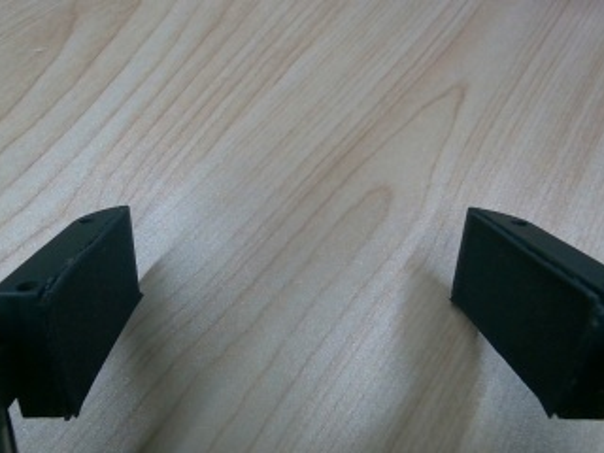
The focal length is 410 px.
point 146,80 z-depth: 13.0 centimeters
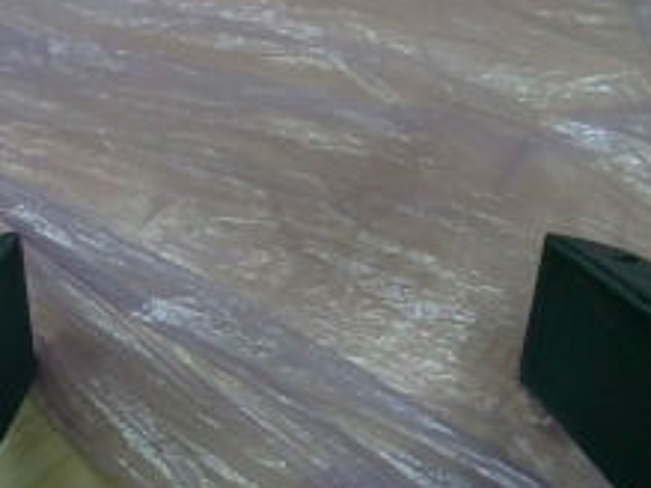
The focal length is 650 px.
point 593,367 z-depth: 8.4 centimeters
